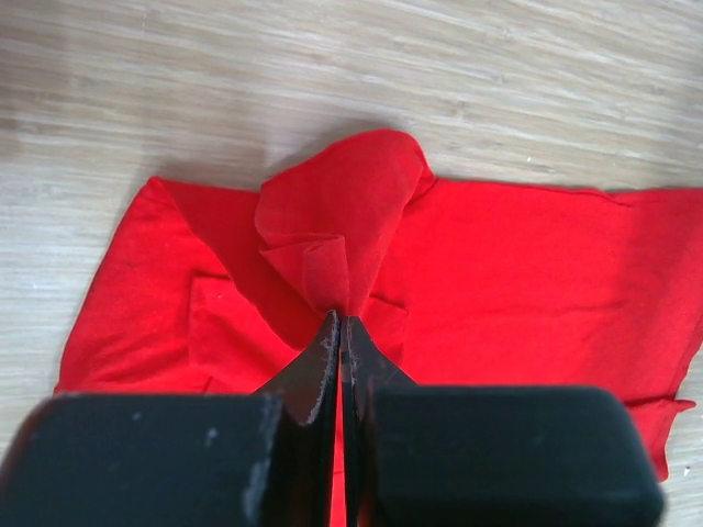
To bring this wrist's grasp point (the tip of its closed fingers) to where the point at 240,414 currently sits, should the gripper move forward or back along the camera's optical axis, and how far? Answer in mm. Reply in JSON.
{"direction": "back", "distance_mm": 116}

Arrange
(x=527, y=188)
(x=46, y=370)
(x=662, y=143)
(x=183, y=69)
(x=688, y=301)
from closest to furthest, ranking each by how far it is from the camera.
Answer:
(x=183, y=69) < (x=46, y=370) < (x=527, y=188) < (x=662, y=143) < (x=688, y=301)

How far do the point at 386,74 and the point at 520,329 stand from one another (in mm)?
249

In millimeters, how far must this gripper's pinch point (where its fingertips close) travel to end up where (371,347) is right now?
44

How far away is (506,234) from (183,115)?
0.824 ft

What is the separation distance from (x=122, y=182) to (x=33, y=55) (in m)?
0.074

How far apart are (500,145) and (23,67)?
0.299 m

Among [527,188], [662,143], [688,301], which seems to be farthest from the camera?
[688,301]

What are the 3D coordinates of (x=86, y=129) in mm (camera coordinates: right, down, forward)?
(-150, -77, 240)

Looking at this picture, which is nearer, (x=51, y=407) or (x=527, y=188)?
(x=51, y=407)

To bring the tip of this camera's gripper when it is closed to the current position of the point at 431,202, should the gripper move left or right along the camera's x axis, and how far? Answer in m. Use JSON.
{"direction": "right", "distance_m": 0.061}

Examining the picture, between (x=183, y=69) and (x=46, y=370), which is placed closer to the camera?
(x=183, y=69)

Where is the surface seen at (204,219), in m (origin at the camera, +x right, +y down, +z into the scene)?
(-0.091, -0.029, 0.265)

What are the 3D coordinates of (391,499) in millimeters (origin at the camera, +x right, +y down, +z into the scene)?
(3, 17, 32)

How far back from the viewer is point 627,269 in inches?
15.88

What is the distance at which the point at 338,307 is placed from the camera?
162mm

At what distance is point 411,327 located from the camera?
1.150 feet

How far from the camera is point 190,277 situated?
0.282 meters

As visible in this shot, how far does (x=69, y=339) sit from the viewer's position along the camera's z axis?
273 millimetres

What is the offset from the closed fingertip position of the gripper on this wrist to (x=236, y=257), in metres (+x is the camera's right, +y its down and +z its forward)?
(-0.067, -0.023, 0.114)

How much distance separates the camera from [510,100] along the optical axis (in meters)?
0.311

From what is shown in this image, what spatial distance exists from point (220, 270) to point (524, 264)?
0.245 meters

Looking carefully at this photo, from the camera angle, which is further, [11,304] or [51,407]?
[11,304]

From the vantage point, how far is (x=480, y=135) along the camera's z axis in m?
0.313

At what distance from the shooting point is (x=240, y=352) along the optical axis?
302 millimetres

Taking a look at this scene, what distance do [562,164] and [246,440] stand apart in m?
0.370

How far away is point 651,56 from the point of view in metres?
0.333
